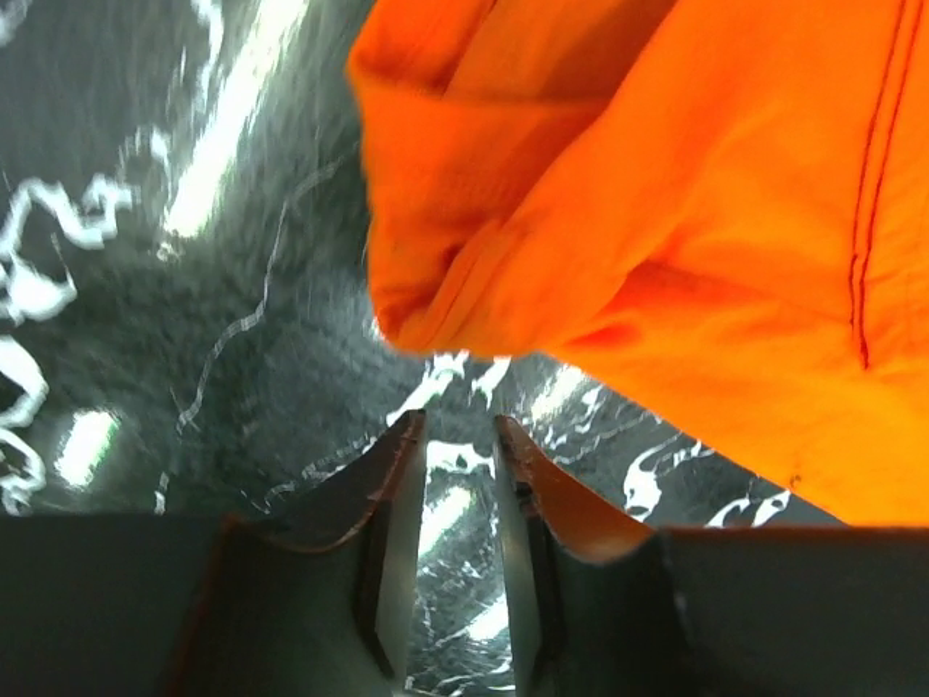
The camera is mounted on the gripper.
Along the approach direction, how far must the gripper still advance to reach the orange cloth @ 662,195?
41mm
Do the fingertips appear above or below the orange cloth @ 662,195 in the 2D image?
below
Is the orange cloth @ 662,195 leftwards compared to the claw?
no
